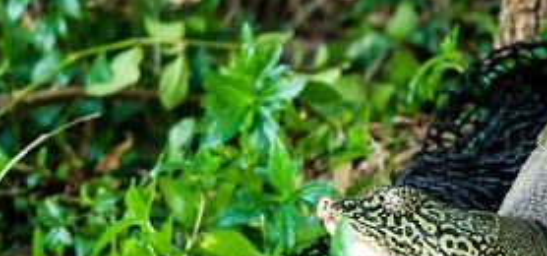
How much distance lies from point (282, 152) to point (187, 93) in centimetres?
104

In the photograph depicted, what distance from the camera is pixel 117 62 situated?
122 inches

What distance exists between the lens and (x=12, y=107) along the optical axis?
316 centimetres

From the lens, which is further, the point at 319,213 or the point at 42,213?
the point at 42,213

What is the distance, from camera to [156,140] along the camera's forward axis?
3.26 metres

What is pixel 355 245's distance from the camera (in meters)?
1.94

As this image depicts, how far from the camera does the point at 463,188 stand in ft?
7.67

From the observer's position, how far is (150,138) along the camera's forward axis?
10.8 feet

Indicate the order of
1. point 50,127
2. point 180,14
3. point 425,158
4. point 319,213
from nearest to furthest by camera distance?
point 319,213, point 425,158, point 50,127, point 180,14

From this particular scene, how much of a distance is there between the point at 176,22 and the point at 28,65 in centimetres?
32

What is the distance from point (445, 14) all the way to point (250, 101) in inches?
48.5

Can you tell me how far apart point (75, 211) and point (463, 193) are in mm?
900

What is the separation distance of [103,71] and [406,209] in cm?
122

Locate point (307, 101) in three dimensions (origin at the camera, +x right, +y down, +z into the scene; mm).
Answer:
(58, -45, 2764)

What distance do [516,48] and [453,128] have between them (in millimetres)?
176

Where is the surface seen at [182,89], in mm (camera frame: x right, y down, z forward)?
(-166, -70, 2997)

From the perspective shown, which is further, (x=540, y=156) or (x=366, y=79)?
(x=366, y=79)

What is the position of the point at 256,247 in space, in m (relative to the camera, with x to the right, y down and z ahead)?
(-0.03, 0.18, 2.53)

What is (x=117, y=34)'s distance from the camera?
3.40 m

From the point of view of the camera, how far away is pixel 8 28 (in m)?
3.19

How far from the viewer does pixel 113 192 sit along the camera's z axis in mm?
2908

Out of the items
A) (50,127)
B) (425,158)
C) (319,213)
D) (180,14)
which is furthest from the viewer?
(180,14)
